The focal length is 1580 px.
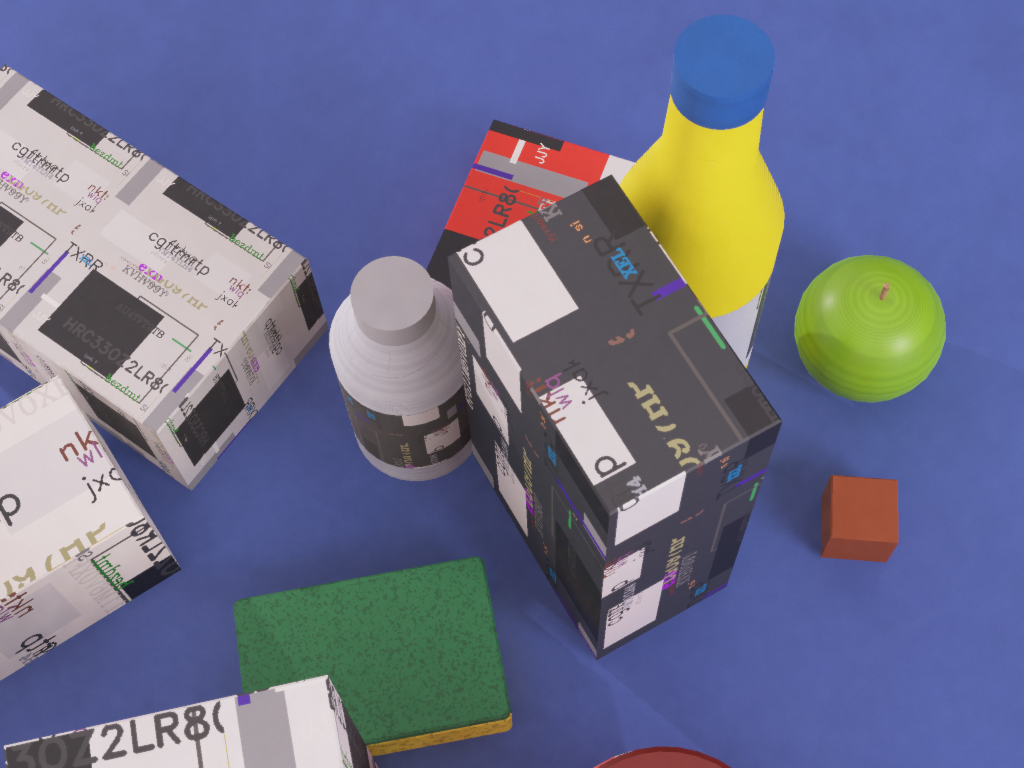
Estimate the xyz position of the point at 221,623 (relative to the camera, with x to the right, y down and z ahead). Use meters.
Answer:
(-0.118, 0.097, 0.643)

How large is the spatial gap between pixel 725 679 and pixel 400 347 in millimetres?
188

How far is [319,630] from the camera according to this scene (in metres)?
0.611

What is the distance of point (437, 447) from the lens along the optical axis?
0.637 m

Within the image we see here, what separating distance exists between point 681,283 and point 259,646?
227mm

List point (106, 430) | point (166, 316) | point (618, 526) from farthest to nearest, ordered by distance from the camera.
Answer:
point (106, 430) → point (166, 316) → point (618, 526)

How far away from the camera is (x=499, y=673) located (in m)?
0.602

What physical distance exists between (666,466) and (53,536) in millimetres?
246

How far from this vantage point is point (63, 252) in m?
0.641

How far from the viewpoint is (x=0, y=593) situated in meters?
0.580

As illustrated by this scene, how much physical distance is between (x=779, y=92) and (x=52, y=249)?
33.6 centimetres

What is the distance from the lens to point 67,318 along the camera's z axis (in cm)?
62.9

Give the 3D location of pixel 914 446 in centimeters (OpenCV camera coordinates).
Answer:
(16.9, 2.6, 66.6)

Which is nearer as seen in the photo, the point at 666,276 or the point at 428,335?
the point at 666,276

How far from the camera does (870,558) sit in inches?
25.29

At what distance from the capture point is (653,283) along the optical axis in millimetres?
503

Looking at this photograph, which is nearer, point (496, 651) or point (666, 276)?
point (666, 276)
